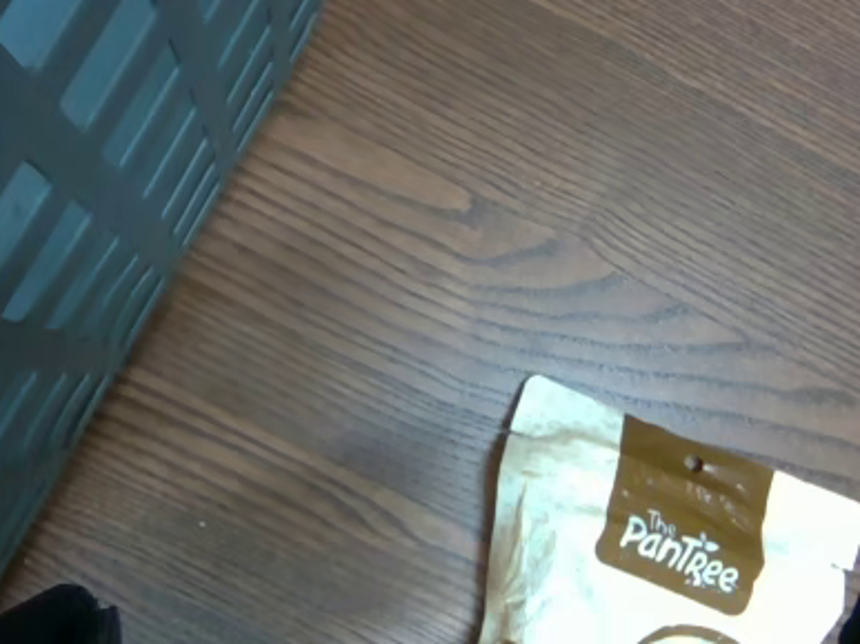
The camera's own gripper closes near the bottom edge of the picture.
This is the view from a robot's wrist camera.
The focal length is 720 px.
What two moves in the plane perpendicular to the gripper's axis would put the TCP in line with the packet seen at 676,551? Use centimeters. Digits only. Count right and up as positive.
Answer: (8.6, -11.1)
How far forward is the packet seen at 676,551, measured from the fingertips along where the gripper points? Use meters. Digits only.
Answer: 0.148
